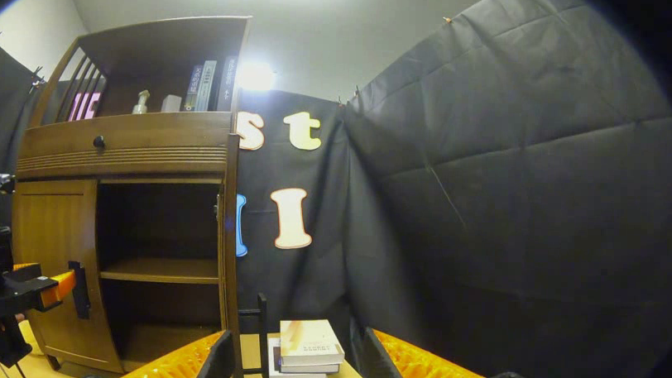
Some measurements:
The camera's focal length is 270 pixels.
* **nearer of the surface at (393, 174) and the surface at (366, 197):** the surface at (393, 174)
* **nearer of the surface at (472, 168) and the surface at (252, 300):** the surface at (472, 168)
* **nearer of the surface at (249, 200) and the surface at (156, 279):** the surface at (156, 279)
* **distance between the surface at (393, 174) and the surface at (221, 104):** 25.5 inches
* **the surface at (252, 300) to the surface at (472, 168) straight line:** 41.7 inches
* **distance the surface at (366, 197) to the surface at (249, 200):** 20.6 inches
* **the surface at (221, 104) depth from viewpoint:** 24.5 inches
